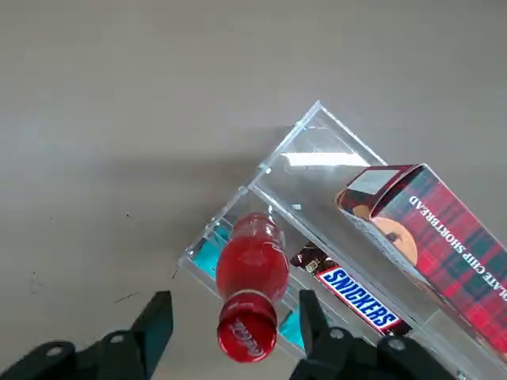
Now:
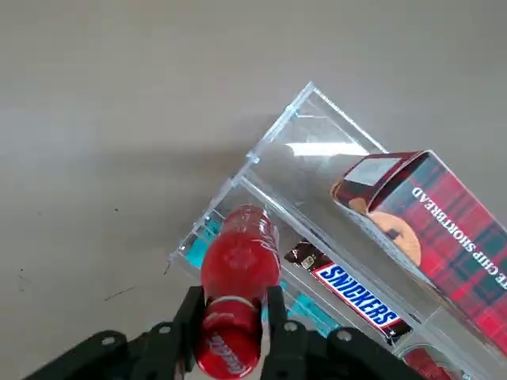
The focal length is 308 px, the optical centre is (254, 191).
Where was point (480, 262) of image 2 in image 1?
[469, 262]
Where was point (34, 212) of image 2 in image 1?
[48, 217]
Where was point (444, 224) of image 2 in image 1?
[438, 228]
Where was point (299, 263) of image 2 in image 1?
[304, 267]
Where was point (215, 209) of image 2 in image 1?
[224, 216]
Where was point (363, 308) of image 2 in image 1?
[363, 310]
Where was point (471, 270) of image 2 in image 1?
[461, 269]
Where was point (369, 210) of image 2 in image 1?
[372, 216]
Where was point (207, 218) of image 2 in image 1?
[218, 224]
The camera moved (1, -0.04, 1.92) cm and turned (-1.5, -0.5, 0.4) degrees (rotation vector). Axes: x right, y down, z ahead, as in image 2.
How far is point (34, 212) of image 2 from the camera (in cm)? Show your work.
Same point in image 1: (48, 217)
Lens distortion: small
With the camera's turn undone = (48, 217) rotated by (1.5, 0.5, -0.4) degrees = (52, 210)
Shift in x = 52 - 34 = 18 px
Pixels from centre = 52 - 254 = -202 px
Depth = (focal length × move right - pixels from centre × move ahead) / shift = (308 × 1 - (-202) × 1.92) / 18 = (308 - (-387.84)) / 18 = 695.84 / 18 = 38.7 cm
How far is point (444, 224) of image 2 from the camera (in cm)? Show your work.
Same point in image 1: (438, 228)
Lens distortion: small
With the camera's turn undone = (438, 228) rotated by (1.5, 0.5, -0.4) degrees = (441, 219)
Shift in y = 219 - 224 = -5 px, too small to triangulate
Depth ≈ 14.3 cm
